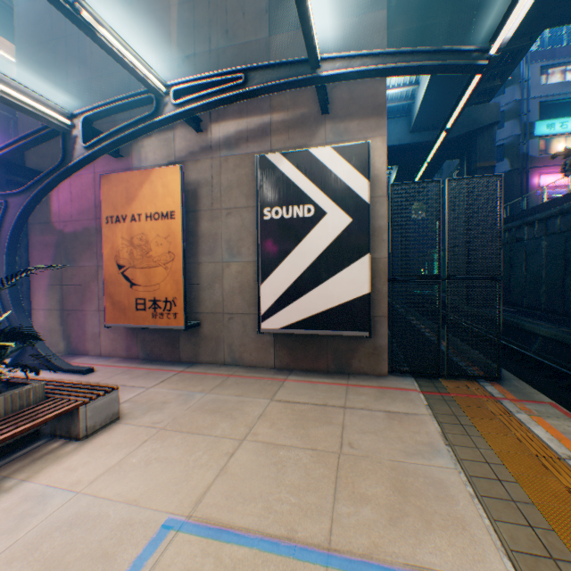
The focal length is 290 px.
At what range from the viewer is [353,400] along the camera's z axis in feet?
19.2

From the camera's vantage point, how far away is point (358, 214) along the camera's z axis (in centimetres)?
646

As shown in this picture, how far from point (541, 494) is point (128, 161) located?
1158cm

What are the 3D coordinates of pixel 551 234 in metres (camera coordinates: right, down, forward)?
(15.73, -3.03, 16.86)

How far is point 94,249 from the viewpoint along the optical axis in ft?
30.9

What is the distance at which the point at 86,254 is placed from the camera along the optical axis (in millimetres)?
9516

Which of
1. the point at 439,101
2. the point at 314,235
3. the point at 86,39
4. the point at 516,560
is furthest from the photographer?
the point at 439,101

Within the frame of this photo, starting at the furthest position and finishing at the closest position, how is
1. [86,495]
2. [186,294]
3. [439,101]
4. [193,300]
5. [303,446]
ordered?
1. [439,101]
2. [193,300]
3. [186,294]
4. [303,446]
5. [86,495]

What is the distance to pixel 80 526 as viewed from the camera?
116 inches

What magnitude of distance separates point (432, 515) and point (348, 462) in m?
1.12

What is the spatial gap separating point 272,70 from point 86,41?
7.59 m

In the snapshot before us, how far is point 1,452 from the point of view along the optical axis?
413 centimetres

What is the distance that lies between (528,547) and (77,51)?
49.6ft

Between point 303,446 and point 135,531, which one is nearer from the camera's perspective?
point 135,531

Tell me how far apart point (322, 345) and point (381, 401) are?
86.4 inches

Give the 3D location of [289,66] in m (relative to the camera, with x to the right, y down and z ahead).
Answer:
(0.09, -4.67, 6.08)

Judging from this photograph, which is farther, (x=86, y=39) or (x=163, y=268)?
(x=86, y=39)

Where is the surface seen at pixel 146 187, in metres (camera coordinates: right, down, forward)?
(-3.81, -2.68, 7.83)

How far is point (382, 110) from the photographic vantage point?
7.07 m

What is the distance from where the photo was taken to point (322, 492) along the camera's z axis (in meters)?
3.38

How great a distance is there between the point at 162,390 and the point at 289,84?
287 inches

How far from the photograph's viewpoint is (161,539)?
9.19 feet

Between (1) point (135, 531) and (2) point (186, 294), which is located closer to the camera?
(1) point (135, 531)
